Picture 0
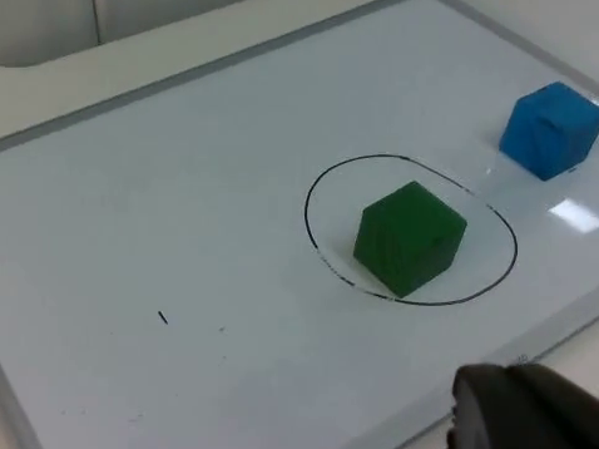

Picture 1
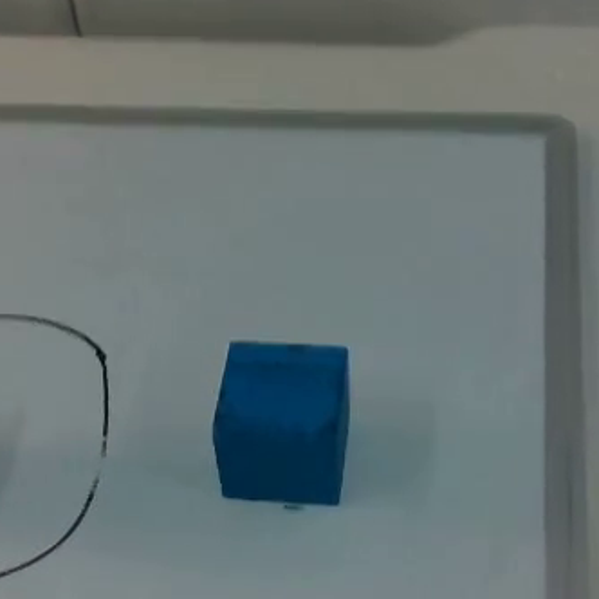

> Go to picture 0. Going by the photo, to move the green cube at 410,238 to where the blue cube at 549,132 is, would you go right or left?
right
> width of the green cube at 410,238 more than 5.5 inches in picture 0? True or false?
False
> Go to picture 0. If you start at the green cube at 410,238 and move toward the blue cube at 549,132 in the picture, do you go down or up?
up
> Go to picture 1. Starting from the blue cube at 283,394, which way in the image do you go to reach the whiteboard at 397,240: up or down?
up
